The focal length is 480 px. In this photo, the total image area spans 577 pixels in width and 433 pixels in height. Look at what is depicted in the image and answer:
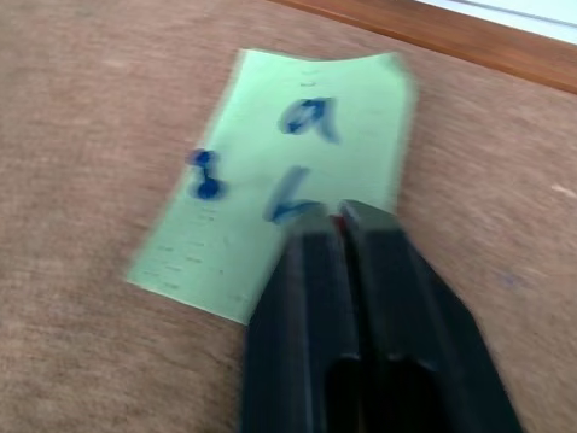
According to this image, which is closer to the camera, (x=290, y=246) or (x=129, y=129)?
(x=290, y=246)

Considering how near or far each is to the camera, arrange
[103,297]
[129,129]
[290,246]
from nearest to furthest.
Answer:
[290,246], [103,297], [129,129]

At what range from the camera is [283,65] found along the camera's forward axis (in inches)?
5.66

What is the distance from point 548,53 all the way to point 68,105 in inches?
5.76

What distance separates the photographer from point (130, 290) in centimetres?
10.6

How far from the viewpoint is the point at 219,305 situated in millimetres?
104

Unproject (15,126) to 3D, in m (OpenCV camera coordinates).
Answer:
(-0.079, -0.026, 0.133)

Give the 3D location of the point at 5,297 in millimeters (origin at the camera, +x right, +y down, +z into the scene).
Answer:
(-64, 18, 105)

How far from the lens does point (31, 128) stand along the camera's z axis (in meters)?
0.132

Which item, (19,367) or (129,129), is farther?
(129,129)

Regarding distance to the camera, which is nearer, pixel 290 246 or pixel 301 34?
pixel 290 246

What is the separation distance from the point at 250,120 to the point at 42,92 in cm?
6.5

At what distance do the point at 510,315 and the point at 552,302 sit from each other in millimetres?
11

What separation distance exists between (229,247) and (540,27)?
141 millimetres

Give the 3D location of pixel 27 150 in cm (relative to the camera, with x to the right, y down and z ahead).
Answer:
(-7.2, -1.8, 12.8)

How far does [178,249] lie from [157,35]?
0.082 meters

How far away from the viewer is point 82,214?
0.117m

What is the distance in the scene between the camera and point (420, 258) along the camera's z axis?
0.081 m

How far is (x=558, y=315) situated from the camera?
105 mm

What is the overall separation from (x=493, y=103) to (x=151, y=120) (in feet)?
0.323

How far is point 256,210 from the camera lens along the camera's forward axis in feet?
0.381

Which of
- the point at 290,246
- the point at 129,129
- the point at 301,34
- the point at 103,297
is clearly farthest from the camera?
the point at 301,34

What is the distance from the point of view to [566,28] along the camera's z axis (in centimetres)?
16.8
